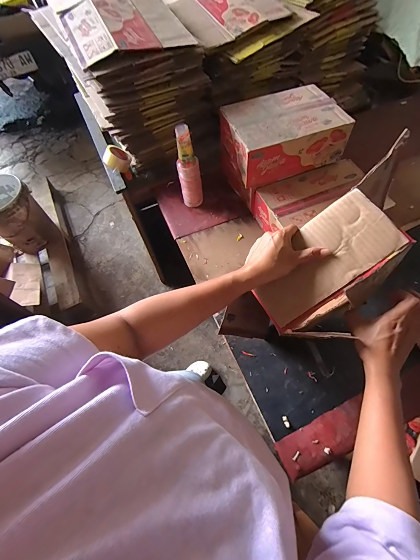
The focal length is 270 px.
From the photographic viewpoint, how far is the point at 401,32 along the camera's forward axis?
1594mm

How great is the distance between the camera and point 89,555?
0.15m

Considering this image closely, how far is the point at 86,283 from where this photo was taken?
5.915ft

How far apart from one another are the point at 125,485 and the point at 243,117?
89.5 centimetres

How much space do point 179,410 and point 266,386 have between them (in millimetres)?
495

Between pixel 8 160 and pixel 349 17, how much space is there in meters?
2.47

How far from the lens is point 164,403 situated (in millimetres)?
261

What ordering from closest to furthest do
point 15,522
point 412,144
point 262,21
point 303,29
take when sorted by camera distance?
point 15,522 → point 262,21 → point 303,29 → point 412,144

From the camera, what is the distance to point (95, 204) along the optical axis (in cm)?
190.4

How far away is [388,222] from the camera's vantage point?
1.302ft

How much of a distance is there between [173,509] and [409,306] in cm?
40.7

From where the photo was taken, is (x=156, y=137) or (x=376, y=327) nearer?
(x=376, y=327)

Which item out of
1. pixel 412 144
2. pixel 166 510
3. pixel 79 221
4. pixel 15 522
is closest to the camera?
pixel 15 522

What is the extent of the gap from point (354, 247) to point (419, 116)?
3.830 ft

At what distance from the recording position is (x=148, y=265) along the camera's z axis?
5.437 feet

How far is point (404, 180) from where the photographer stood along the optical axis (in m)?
0.98

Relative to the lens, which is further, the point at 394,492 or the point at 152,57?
the point at 152,57

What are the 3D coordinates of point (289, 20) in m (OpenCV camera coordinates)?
(0.271, -0.889, 0.912)

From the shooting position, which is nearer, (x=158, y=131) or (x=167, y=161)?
(x=158, y=131)

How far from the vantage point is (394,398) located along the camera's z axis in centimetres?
38.1

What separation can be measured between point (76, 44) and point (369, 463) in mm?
1201

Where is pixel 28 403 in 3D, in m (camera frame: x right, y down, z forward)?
(-0.128, 0.087, 0.188)

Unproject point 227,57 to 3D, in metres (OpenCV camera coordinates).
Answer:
(0.058, -0.735, 0.880)
